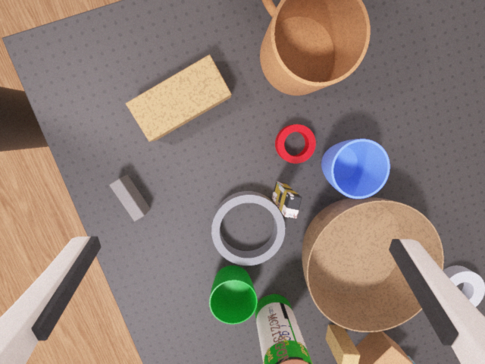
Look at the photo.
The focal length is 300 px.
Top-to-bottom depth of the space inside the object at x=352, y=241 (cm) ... 6.7
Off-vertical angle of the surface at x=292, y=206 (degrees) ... 90
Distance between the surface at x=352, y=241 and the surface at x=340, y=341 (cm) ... 13.7
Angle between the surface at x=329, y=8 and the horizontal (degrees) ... 90
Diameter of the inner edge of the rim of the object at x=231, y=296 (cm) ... 5.8
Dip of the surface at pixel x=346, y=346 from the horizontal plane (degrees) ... 90
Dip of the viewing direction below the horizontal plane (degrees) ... 79
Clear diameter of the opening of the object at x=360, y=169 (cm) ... 6.4
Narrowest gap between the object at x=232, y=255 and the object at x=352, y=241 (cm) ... 2.8
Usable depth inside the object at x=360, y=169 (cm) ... 6.1
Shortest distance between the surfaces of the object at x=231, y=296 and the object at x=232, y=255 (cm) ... 1.0
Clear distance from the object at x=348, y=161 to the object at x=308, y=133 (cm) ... 1.6
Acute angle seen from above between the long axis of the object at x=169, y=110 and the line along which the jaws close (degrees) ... 30
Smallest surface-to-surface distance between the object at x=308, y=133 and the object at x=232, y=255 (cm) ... 5.5
